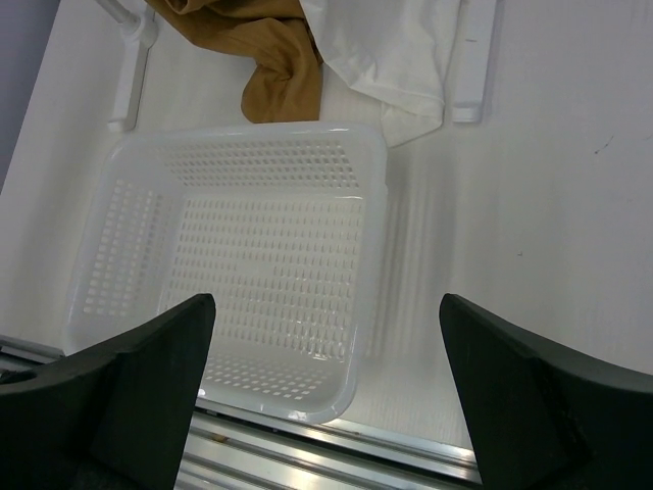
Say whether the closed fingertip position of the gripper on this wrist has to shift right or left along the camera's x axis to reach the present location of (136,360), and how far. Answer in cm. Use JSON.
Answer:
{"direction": "left", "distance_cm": 4.2}

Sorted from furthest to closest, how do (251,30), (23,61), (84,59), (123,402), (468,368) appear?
(23,61), (84,59), (251,30), (468,368), (123,402)

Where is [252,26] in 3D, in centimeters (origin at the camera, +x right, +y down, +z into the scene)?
(-9.3, -26.6, 47.3)

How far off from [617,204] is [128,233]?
52.9cm

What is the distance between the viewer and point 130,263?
0.492 metres

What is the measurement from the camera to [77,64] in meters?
0.714

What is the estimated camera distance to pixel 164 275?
52.7 centimetres

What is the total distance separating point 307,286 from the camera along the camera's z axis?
45.5cm

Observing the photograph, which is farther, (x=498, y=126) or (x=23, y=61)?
(x=23, y=61)

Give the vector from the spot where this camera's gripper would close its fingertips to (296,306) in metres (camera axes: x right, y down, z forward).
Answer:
(-0.037, 0.046, 0.305)

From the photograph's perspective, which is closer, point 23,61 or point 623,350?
point 623,350

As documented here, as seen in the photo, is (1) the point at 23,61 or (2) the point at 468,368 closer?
(2) the point at 468,368

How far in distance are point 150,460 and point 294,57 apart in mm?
486

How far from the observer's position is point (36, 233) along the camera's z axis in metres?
0.653

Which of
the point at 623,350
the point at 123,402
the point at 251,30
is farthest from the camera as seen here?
the point at 251,30

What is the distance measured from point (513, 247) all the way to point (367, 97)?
0.801 feet

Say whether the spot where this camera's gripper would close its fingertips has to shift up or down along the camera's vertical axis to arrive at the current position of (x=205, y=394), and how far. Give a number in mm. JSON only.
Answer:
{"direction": "down", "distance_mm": 110}

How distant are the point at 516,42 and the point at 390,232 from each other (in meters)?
0.248

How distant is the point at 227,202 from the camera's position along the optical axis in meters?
0.520

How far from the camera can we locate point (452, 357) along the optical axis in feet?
0.445

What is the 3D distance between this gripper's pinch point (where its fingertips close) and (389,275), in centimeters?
28.3

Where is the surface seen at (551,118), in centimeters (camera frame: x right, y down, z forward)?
(22.3, -13.2, 40.0)

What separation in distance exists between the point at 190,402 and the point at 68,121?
2.445 feet

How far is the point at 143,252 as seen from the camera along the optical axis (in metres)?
0.507

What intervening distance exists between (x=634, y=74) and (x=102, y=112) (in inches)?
28.72

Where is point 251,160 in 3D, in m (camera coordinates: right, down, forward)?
(-0.087, -0.098, 0.441)

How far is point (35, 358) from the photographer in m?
0.595
